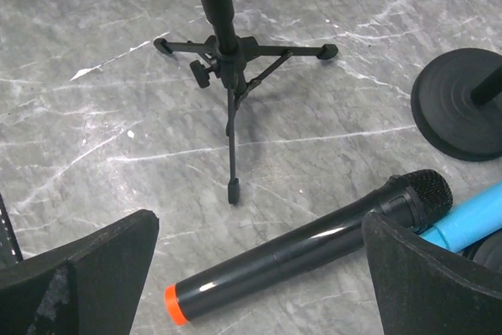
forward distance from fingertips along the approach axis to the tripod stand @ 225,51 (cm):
15.8
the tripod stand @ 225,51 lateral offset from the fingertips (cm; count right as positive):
-2.8
